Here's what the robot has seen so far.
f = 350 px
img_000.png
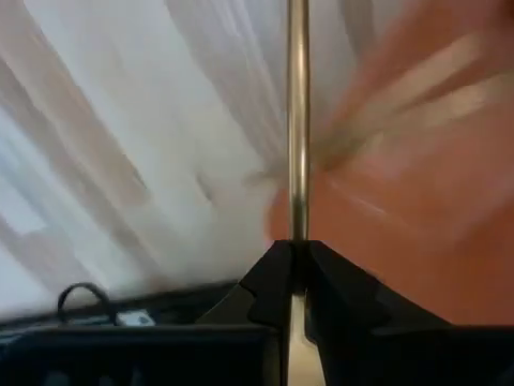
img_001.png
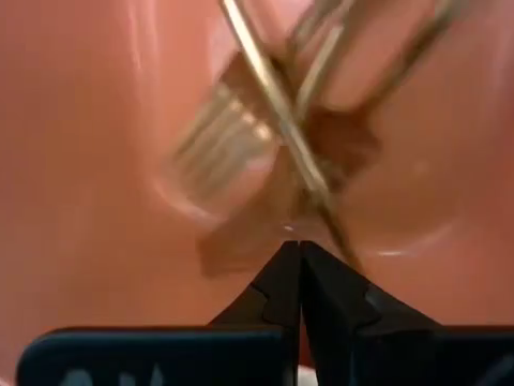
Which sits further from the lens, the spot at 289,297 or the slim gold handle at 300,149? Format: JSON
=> {"value": "slim gold handle at 300,149"}
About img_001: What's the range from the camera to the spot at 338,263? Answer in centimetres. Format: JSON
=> {"value_cm": 8.6}
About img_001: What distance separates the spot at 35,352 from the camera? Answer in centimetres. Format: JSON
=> {"value_cm": 3.6}
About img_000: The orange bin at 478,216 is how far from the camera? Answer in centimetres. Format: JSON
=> {"value_cm": 22.4}
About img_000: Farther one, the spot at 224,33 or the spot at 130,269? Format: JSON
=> {"value": "spot at 130,269"}
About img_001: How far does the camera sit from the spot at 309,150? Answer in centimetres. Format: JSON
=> {"value_cm": 13.3}
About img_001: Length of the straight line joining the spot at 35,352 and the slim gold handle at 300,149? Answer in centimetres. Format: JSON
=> {"value_cm": 11.0}
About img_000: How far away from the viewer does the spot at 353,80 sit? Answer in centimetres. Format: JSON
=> {"value_cm": 19.9}
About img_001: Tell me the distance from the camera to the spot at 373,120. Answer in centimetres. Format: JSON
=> {"value_cm": 12.6}
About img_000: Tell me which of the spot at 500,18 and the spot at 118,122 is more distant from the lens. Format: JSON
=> {"value": "spot at 118,122"}
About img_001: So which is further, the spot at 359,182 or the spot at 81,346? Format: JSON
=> {"value": "spot at 359,182"}
